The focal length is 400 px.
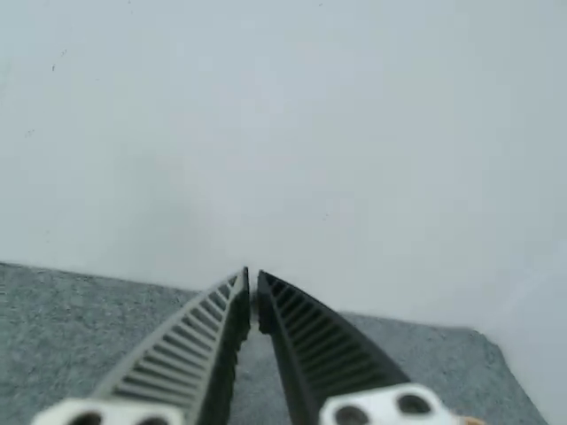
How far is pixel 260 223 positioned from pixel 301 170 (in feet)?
0.225

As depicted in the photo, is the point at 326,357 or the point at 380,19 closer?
the point at 326,357

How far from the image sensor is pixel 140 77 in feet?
0.908

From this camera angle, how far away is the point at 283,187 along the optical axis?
1.215 ft

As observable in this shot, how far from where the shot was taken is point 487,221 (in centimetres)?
48.5

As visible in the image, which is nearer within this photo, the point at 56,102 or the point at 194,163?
the point at 56,102

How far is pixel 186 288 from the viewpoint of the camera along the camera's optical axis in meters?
0.420

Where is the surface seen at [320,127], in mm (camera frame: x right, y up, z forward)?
(32, 72, 341)

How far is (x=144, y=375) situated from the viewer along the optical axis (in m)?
0.084

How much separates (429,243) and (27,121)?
1.373 feet

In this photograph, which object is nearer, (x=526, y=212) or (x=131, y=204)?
(x=131, y=204)

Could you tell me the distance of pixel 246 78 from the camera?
297mm

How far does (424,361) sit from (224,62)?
17.38 inches

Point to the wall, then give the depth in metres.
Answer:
[283, 133], 0.335 metres

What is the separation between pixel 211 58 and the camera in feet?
0.923

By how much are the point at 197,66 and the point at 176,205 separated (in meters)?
0.124

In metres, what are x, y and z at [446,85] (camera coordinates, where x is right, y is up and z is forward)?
(0.143, 0.110, 0.348)

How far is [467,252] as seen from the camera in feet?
1.692
